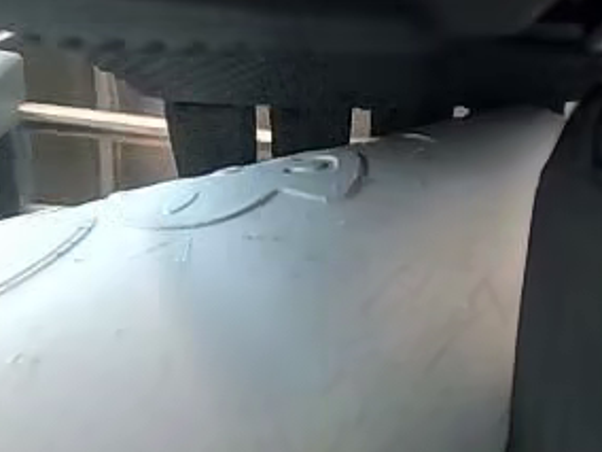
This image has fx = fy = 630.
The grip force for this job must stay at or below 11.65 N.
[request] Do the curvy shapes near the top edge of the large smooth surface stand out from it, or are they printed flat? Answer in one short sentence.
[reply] They stand out from the surface.
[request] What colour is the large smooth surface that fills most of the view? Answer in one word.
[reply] Grey
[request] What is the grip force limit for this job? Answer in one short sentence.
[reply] The grip force limit is 11.65 N.
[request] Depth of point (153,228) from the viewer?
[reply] 7.6 cm.
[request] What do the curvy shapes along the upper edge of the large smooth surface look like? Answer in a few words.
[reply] Lettering or a logo
